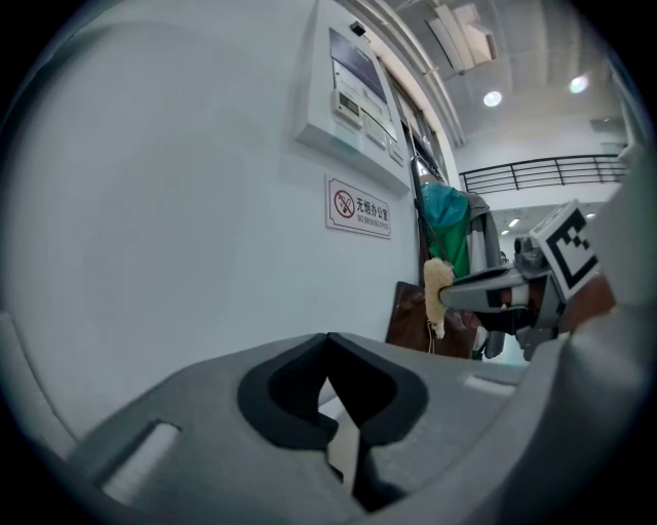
Q: Where along the depth axis is point (194, 202), counting from the camera, in cm? Format: JSON
A: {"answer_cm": 15.8}
Q: How far is point (372, 318) from me, looking through this camera, in cm? Format: JSON
A: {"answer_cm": 38.2}
Q: Is it more than 20 centimetres from the camera to point (450, 315)? Format: JSON
A: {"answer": true}
Q: How far does the camera sit from point (263, 271), in cm? Format: JSON
A: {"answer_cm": 22.0}
Q: What's the distance between point (450, 315) and point (417, 133), in cm? Format: JSON
A: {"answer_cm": 228.0}
Q: What's nearer the camera in this picture, point (232, 287) or point (459, 173)? Format: JSON
A: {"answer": "point (232, 287)"}
Q: Point (263, 271) is how far from point (194, 202), in cm? Format: JSON
A: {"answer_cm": 13.5}
Q: How far away from the viewer does point (417, 133) sit, in cm? Format: JSON
A: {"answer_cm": 151.8}
